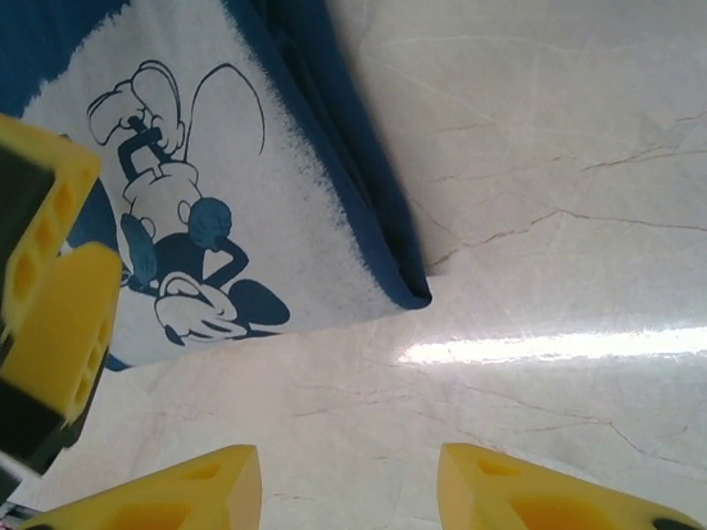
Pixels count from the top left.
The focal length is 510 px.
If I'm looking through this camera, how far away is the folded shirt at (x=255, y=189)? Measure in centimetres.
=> 18.1
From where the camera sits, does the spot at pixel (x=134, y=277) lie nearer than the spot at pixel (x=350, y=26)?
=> No.
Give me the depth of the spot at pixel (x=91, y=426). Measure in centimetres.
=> 40.6
